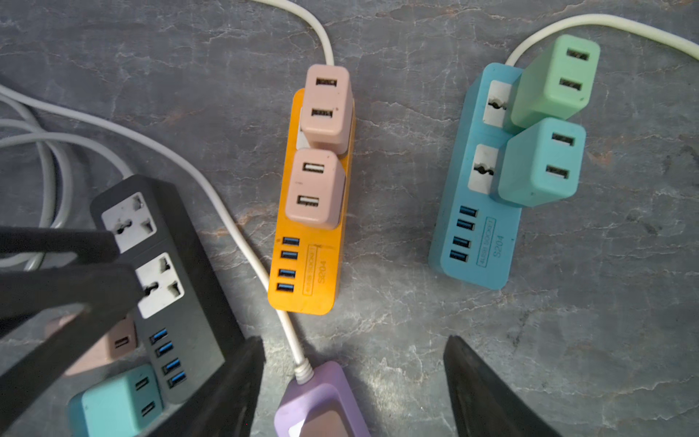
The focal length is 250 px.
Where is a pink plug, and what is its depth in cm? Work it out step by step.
Position in the image: (316, 189)
Endpoints: (310, 226), (322, 149)
Span in the image = √((322 - 310)² + (226 - 149)²) = 78 px
Real span ≈ 4.1 cm
Depth = focal length × real span / span in the image = 250 × 4.1 / 78 = 13.1 cm
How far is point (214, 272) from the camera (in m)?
0.210
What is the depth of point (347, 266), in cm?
20.8
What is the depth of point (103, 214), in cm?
18.8
